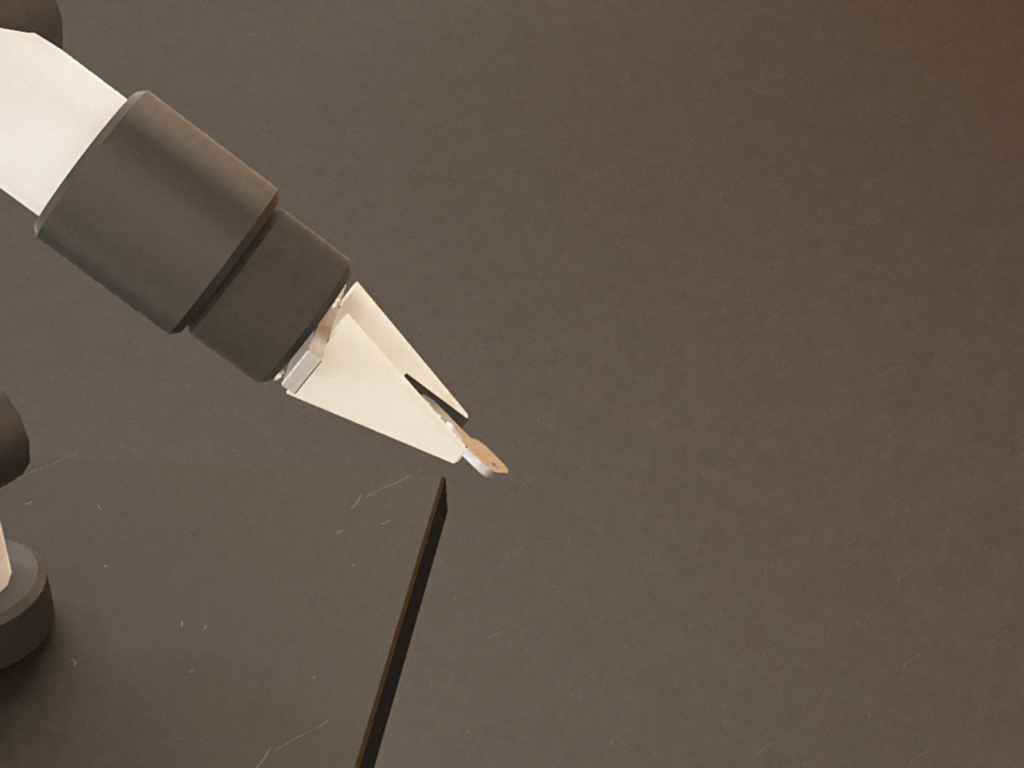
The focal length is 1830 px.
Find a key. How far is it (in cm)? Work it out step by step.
Position in the image: (473, 447)
Opposite edges: (429, 405), (502, 478)
Size in pixels = √((502 - 429)² + (478 - 405)²) = 103 px
True size ≈ 4.0 cm
Depth = focal length · true size / size in pixels = 1830 · 4.0 / 103 = 71.1 cm
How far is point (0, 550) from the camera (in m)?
0.964
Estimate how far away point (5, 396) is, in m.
0.934
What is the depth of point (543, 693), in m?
1.987
